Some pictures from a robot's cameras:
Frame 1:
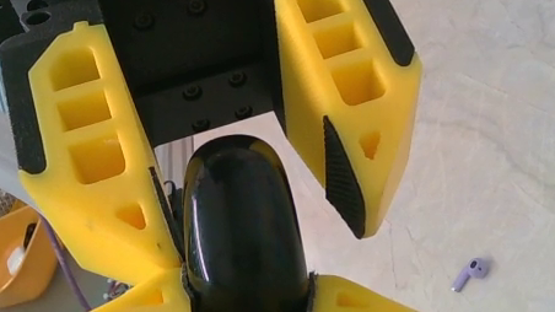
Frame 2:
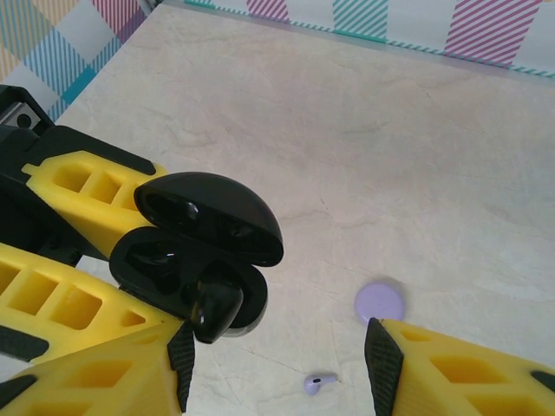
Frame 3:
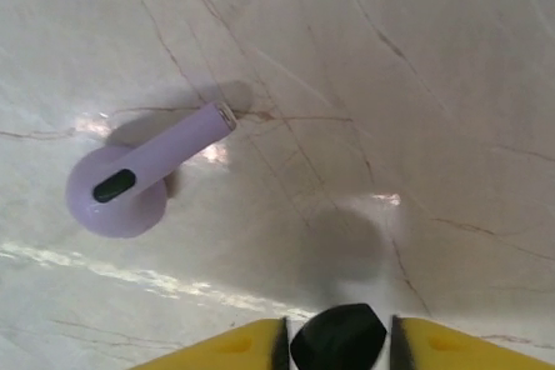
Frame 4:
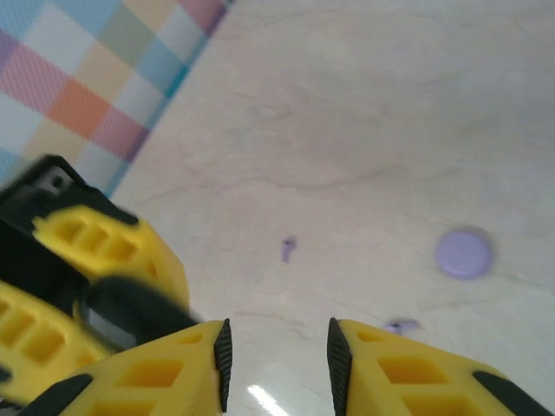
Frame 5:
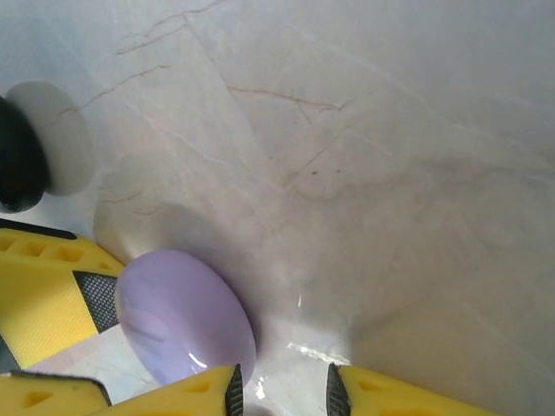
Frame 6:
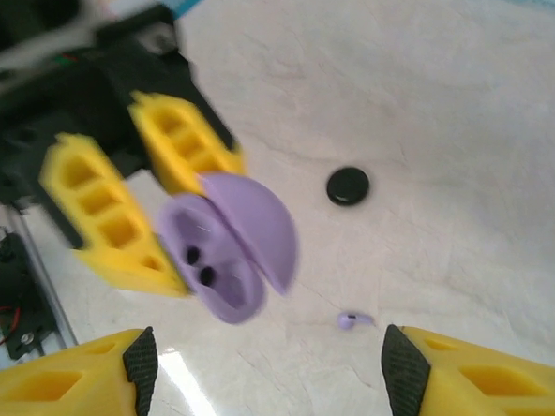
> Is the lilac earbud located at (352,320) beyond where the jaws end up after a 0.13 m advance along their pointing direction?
yep
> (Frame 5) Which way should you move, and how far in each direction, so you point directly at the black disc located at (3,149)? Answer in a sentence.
Move the gripper 0.103 m to the left and 0.040 m up.
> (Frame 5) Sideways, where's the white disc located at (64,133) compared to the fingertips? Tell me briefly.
Just about 0.076 m to the left.
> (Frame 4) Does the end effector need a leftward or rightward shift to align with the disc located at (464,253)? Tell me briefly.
Right, judging by the image.
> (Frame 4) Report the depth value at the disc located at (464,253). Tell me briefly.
0.338 m.
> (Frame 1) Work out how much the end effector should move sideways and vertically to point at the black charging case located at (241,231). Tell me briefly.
About 0.002 m to the left and 0.023 m up.
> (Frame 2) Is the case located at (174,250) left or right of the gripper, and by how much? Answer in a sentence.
It's 0.032 m to the left.
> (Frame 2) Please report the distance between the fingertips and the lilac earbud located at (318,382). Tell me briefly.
Approximately 0.279 m.
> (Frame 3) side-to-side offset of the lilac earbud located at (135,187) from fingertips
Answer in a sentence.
It's 0.031 m to the left.
